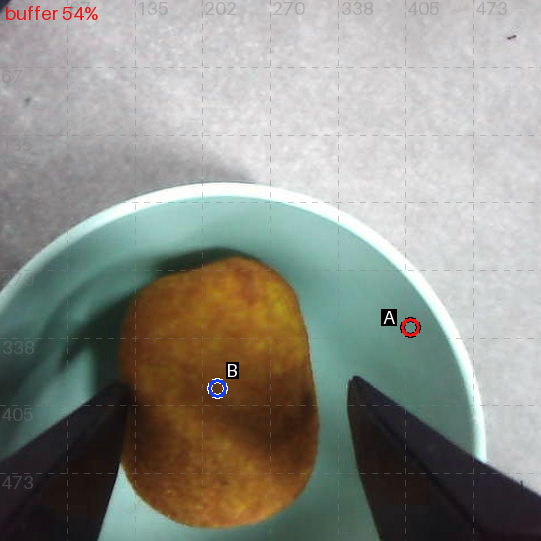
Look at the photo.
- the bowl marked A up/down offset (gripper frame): Up 1.1 centimetres.
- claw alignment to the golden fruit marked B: Left 0.6 centimetres, then up 0.4 centimetres.
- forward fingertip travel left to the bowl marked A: 1.4 centimetres.
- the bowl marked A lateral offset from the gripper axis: Right 4.3 centimetres.
